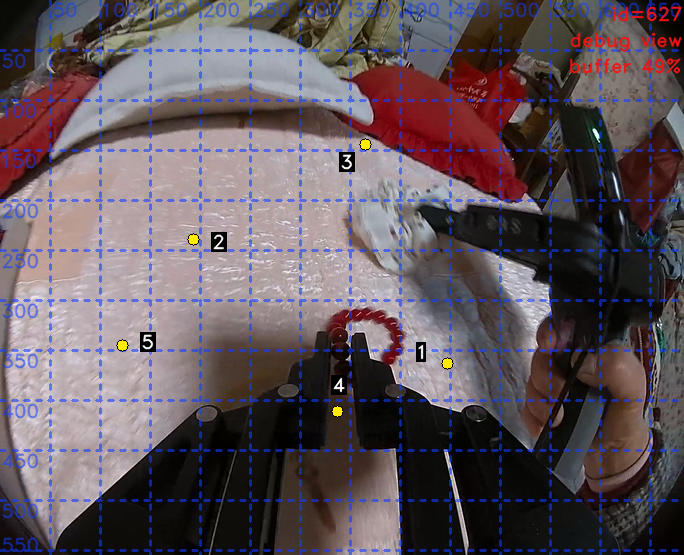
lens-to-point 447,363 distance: 18.2 cm
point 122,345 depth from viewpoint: 12.0 cm
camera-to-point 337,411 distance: 14.4 cm
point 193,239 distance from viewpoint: 17.6 cm
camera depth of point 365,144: 32.3 cm
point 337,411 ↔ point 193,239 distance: 15.7 cm
